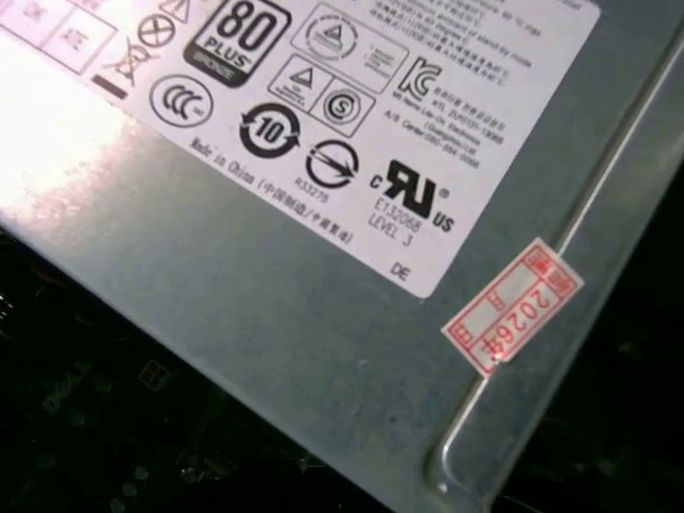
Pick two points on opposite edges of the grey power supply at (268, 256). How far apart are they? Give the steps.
Real size ≈ 6.4 cm
Edge pixels: (44, 256), (628, 256)
Size in pixels = 628 - 44 = 584 px
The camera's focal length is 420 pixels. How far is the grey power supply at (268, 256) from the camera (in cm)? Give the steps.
Depth = focal length × real size / size in pixels = 420 × 6.4 / 584 = 4.6 cm
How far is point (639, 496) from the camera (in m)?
0.168
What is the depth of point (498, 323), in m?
0.044
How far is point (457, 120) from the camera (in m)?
0.049
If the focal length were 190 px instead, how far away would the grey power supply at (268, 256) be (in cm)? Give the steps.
Depth = focal length × real size / size in pixels = 190 × 6.4 / 584 = 2.1 cm
